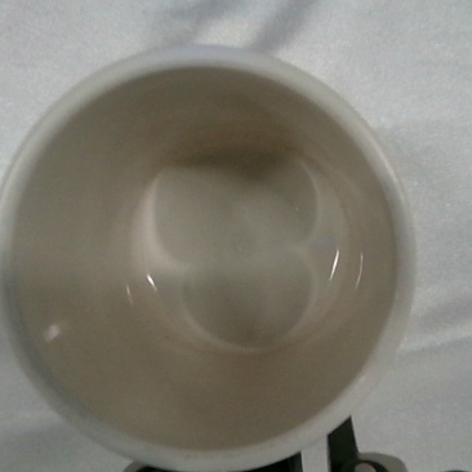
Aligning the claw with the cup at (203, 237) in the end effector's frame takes 0.028 m left and 0.060 m up.
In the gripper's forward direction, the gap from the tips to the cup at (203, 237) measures 0.036 m.
